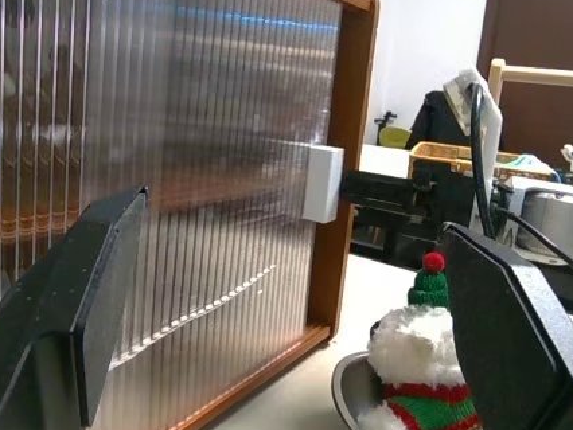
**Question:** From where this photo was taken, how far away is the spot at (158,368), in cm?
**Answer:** 30.5 cm

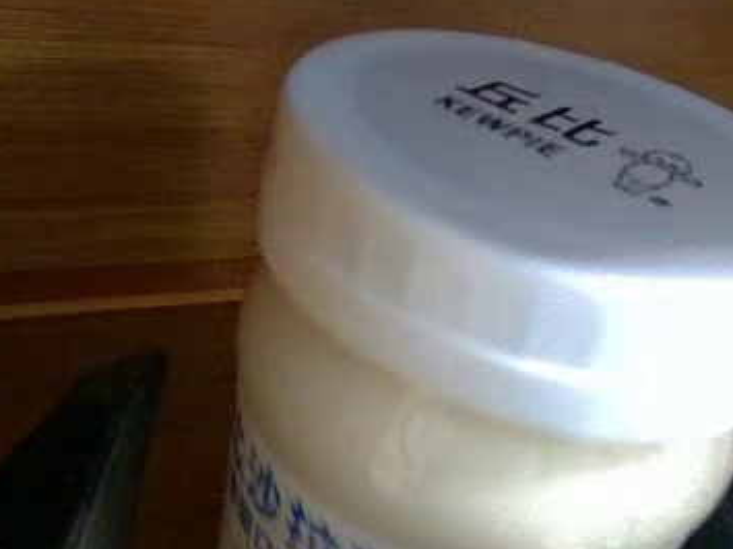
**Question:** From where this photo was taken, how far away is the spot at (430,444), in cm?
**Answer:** 6.7 cm

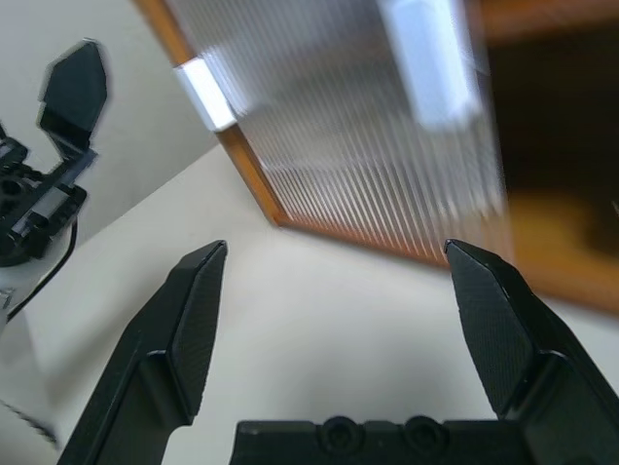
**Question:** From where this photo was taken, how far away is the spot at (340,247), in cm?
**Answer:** 34.7 cm

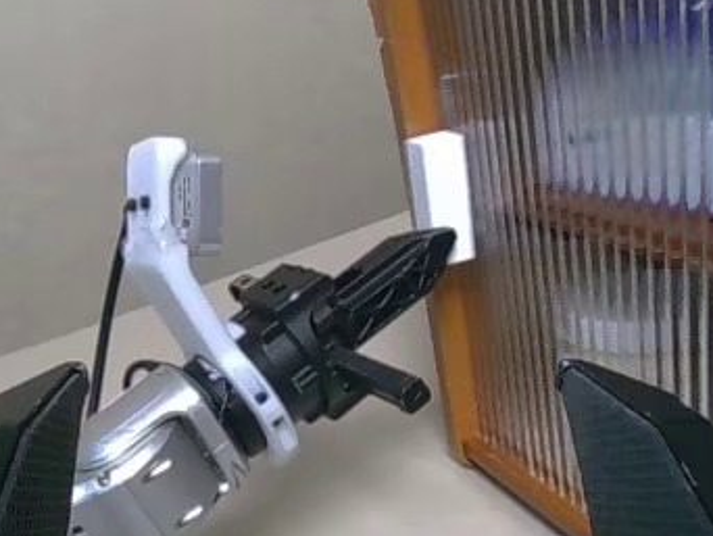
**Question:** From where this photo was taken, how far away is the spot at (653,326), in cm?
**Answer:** 28.0 cm

